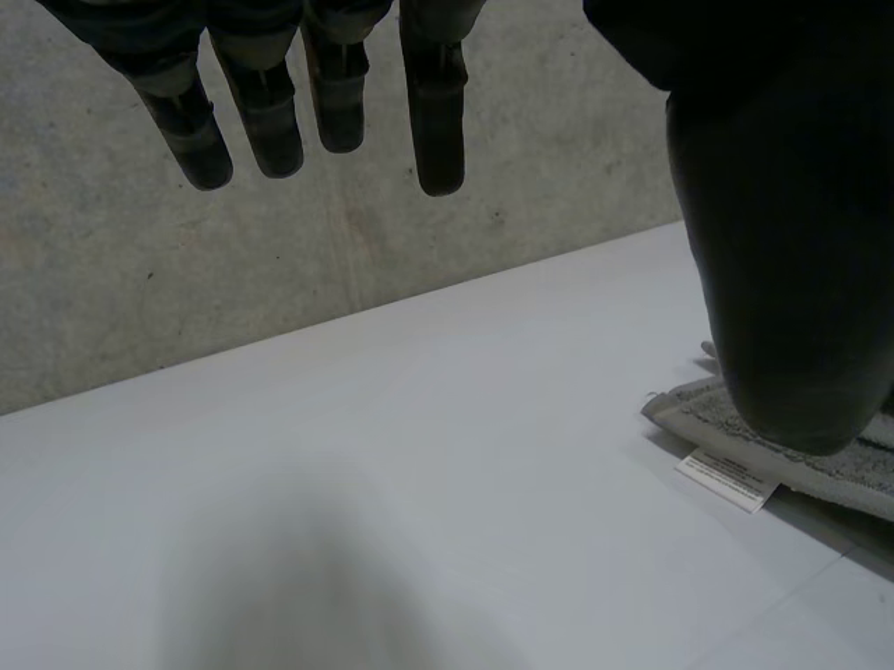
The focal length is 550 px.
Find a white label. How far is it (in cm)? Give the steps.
Location: (728, 478)
Edges: (685, 458), (767, 498)
Size in pixels = √((767 - 685)² + (498 - 458)²) = 91 px
Real size ≈ 4.4 cm
Distance from the camera = focal length · real size / size in pixels = 550 · 4.4 / 91 = 26.6 cm
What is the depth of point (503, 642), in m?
0.206
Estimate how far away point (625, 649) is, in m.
0.194
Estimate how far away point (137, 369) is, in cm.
58.2
